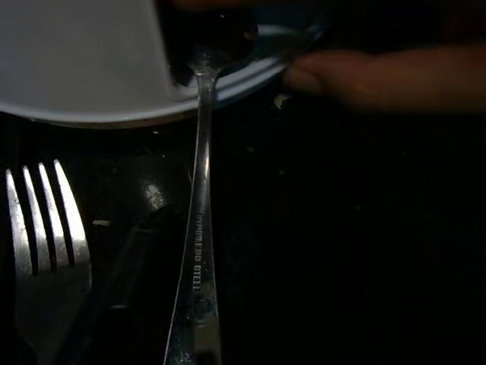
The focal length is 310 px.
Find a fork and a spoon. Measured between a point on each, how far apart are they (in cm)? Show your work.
Fork: at (53, 285), depth ≈ 10.0 cm
Spoon: at (223, 36), depth ≈ 11.9 cm
Difference in the image plane ≈ 10.6 cm
Depth difference = 11.9 - 10.0 = 1.9 cm
Distance = √(difference in the image plane² + depth difference²) = √(10.6² + 1.9²) = 10.8 cm
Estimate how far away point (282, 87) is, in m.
0.14
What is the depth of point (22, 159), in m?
0.12
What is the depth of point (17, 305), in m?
0.10
